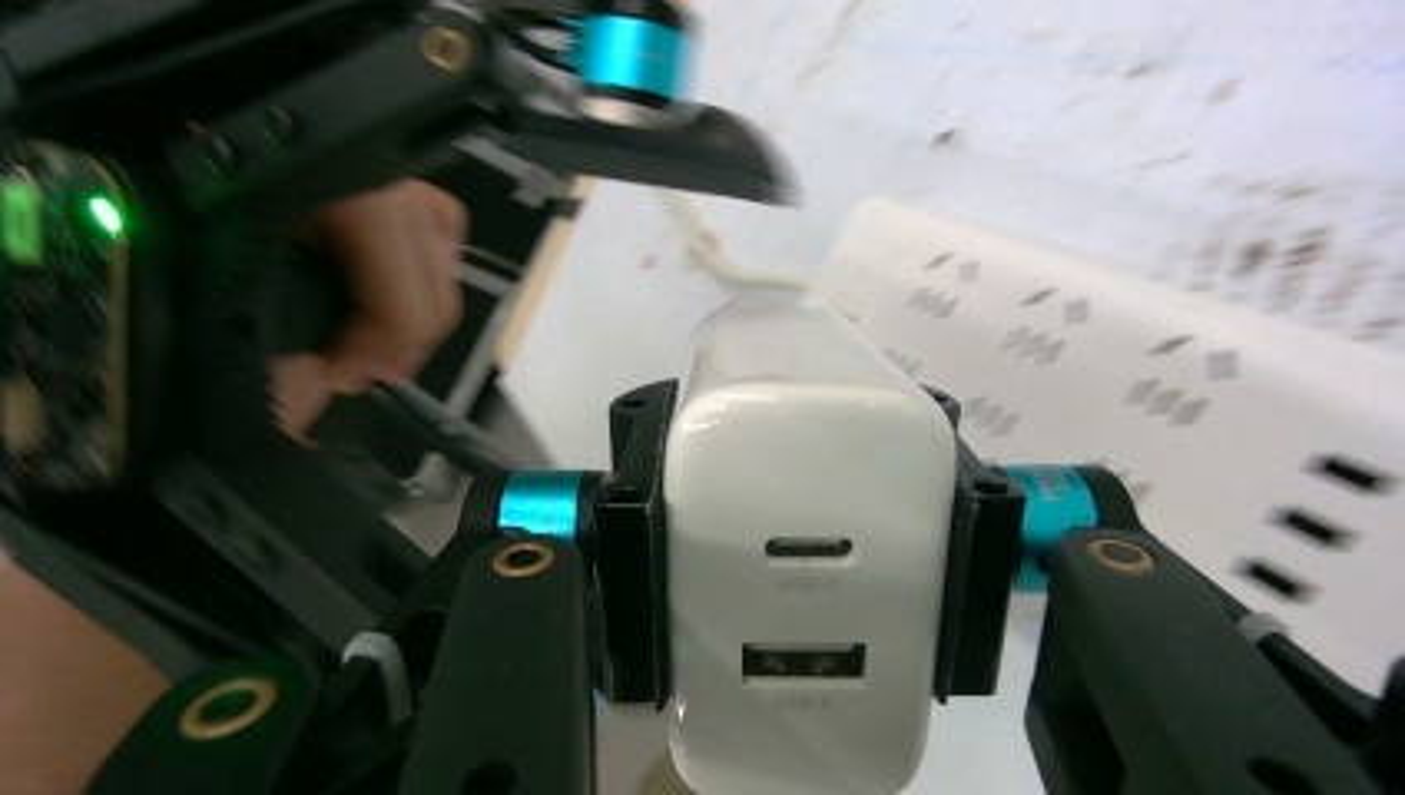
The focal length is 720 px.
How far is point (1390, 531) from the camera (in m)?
0.147
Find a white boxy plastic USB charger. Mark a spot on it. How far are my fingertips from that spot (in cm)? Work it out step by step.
Where the fingertips would meet: at (758, 438), depth ≈ 11.2 cm
White boxy plastic USB charger: at (813, 442), depth ≈ 7.5 cm
Forward = object depth - fingertip depth = 7.5 - 11.2 = -3.7 cm
Right of the fingertips ≈ 0.3 cm
Down from the fingertips ≈ -0.2 cm
Straight-line distance = √(forward² + right² + down²) = √((-3.7)² + 0.3² + (-0.2)²) = 3.7 cm
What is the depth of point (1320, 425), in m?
0.161
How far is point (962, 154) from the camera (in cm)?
29.7
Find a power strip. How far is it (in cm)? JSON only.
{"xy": [1108, 372], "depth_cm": 19.9}
